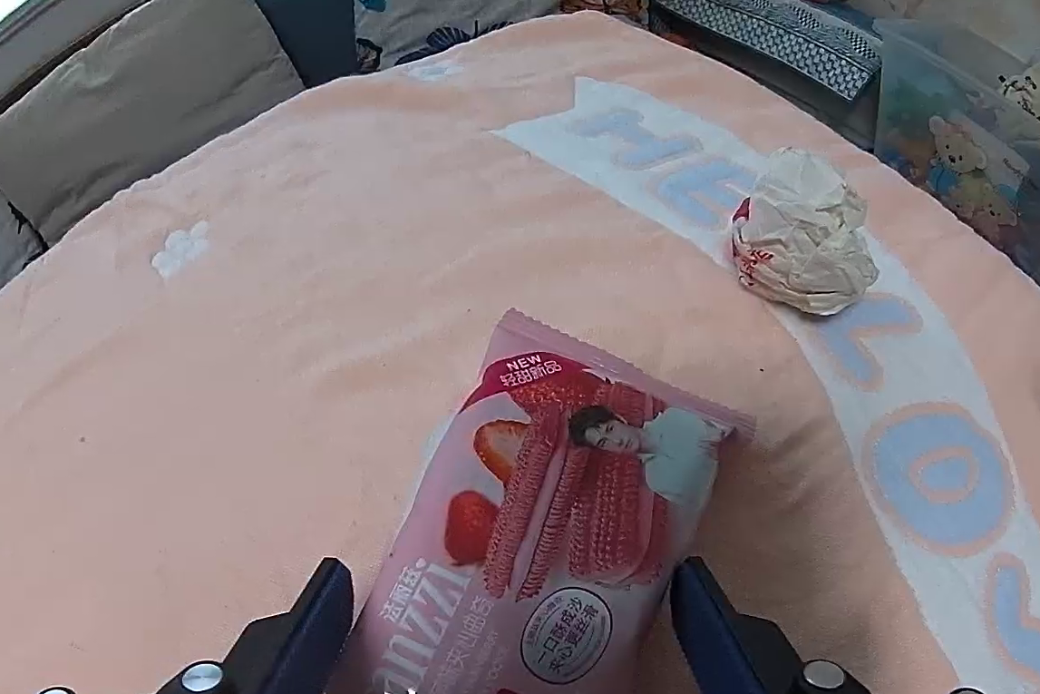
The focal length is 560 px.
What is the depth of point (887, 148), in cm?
62.6
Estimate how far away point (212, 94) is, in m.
0.73
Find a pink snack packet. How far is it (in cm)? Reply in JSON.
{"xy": [487, 668], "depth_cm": 10.0}
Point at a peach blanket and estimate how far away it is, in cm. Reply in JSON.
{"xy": [199, 401], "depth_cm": 19.2}
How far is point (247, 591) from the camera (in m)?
0.15
